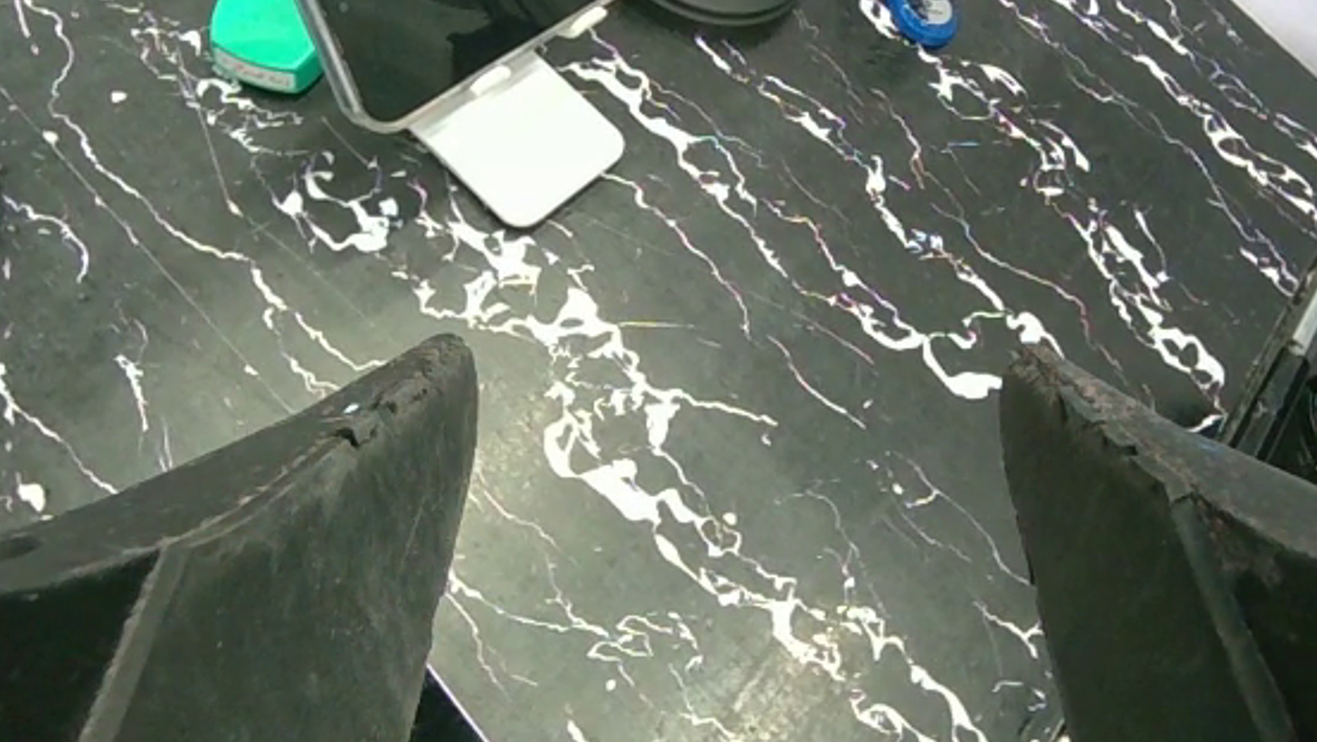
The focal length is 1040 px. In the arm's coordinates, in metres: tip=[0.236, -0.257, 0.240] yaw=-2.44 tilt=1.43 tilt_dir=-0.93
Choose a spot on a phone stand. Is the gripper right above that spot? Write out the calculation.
Phone stand: at (514, 132)
Spot straight below the gripper: (483, 634)
Error right in the picture ~ -0.015 m (measured in the arm's xy plane; from this camera angle, the point appears right of the landing spot)
Error up in the picture ~ 0.190 m
Picture right, in the arm's axes = (cos(yaw), sin(yaw)) = (cos(-2.44), sin(-2.44)) = (-0.764, -0.645)
Picture up, in the arm's axes = (-sin(yaw), cos(yaw)) = (0.645, -0.764)
Move = error right * picture right + error up * picture up = -0.015 * (-0.764, -0.645) + 0.190 * (0.645, -0.764) = (0.134, -0.135) m
Goal = tip + move = (0.236, -0.257) + (0.134, -0.135) = (0.370, -0.392) m
Length of the move = sqrt(0.134**2 + (-0.135)**2) = 0.190 m
Lined up (within 0.02 m)? 0.190 >= 0.02, so no
